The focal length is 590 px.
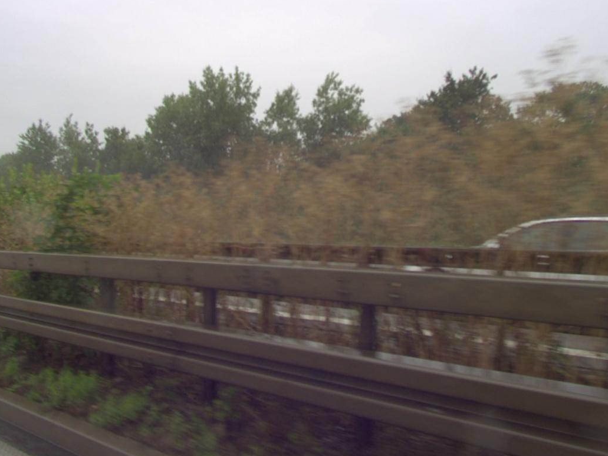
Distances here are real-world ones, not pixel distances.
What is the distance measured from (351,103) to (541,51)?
3385 centimetres

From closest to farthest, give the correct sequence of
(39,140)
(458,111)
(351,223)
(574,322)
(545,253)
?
(574,322) → (545,253) → (351,223) → (458,111) → (39,140)

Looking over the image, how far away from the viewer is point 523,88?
12.6 feet

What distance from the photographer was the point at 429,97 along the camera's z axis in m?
31.9

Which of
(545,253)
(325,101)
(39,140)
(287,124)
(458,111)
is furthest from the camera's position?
(39,140)

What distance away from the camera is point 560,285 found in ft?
10.5

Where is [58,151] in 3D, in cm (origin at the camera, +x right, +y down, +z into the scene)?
(-2471, -743, 5745)

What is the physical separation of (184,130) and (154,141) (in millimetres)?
3270

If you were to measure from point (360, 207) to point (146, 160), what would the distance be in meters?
41.9

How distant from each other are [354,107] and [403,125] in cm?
515

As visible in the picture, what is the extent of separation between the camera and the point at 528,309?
2.74 meters

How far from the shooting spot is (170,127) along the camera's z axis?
44.0 m

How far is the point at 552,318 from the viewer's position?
2.69m

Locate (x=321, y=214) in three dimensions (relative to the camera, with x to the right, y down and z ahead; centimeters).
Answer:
(15, -11, 508)

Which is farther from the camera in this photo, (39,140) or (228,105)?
(39,140)

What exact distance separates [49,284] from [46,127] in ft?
192

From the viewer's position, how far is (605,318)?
253 cm

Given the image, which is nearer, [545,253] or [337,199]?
[545,253]

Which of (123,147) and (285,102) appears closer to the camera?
(285,102)

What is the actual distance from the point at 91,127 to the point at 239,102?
21850 mm

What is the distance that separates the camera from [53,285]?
8345 mm

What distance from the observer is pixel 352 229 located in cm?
496

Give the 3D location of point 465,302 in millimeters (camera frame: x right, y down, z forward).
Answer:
(785, 352, 2935)
